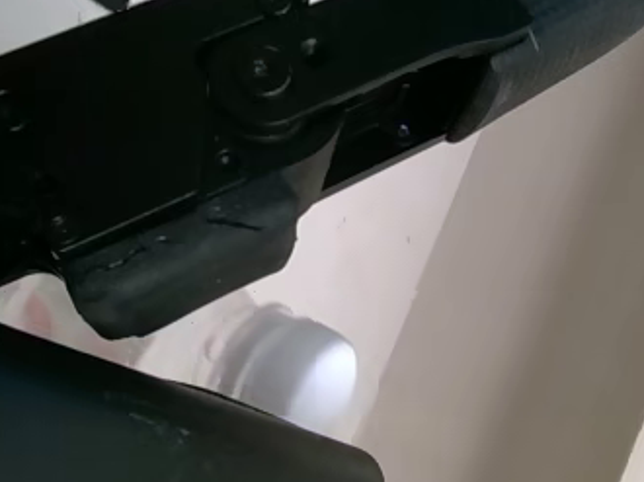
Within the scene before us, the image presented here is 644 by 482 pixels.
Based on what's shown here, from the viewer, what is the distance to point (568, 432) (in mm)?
834

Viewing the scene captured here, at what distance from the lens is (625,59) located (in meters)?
0.86

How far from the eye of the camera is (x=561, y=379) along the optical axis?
840 millimetres

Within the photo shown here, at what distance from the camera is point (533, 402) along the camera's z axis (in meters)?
0.84

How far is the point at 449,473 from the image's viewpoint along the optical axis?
0.83 m

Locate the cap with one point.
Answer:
(289, 373)

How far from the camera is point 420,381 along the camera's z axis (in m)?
0.83
